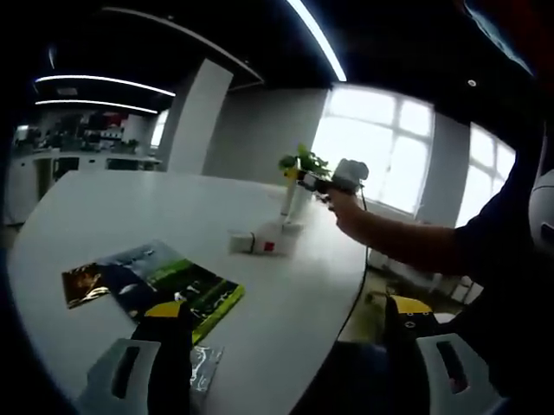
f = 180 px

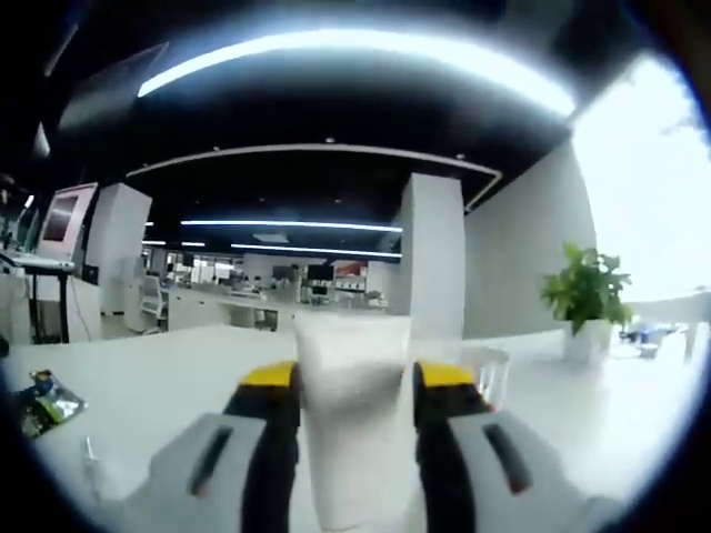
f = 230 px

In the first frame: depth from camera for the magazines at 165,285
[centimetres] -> Around 16 centimeters
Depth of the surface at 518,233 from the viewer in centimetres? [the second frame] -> Around 242 centimeters
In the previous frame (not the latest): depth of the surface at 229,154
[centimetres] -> Around 340 centimeters
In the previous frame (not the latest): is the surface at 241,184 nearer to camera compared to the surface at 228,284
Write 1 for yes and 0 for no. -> 0
